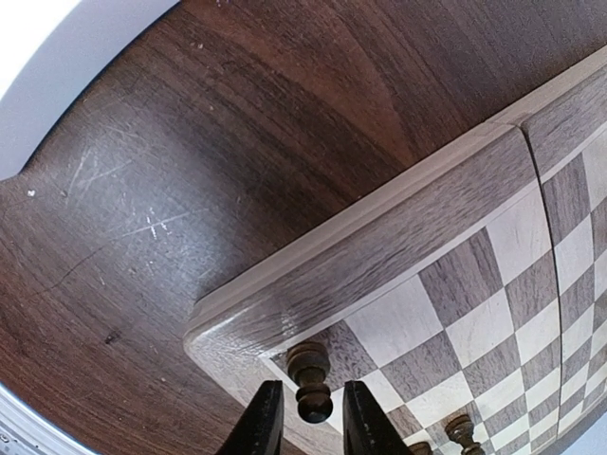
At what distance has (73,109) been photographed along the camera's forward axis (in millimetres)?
94

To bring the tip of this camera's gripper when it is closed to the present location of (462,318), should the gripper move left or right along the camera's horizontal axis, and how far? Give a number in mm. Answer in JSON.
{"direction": "right", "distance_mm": 58}

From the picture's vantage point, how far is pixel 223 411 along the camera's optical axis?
147mm

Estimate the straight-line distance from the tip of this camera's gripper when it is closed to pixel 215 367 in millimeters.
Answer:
38

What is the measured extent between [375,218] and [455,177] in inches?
1.15

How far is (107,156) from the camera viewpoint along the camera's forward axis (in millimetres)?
102

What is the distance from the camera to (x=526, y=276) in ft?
0.361

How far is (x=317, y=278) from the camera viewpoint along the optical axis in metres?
0.099

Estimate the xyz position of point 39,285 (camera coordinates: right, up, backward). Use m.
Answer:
(-0.127, -0.029, -0.113)

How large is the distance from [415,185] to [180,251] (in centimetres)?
8.9

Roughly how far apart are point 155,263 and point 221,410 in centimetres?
8.9

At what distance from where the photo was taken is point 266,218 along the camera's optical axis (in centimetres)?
11.7

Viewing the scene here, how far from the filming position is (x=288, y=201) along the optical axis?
0.116 meters

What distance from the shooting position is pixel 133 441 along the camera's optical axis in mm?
151

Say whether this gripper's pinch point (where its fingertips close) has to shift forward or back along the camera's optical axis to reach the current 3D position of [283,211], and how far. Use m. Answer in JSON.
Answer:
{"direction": "forward", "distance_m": 0.025}

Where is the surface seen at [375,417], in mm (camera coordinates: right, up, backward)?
(17, -48, -69)

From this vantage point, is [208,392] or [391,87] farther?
[208,392]

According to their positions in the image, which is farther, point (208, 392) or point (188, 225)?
point (208, 392)

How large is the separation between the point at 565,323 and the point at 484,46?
141 mm

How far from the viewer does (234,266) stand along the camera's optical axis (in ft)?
0.398

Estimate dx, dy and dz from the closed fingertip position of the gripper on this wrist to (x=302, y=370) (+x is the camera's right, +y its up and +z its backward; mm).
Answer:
(-4, 6, -8)

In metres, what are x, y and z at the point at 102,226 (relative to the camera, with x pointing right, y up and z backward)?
(-0.081, 0.000, -0.110)

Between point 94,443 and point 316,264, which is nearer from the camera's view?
point 316,264

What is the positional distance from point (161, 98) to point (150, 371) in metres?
0.124

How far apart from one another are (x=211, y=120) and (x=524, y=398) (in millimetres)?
216
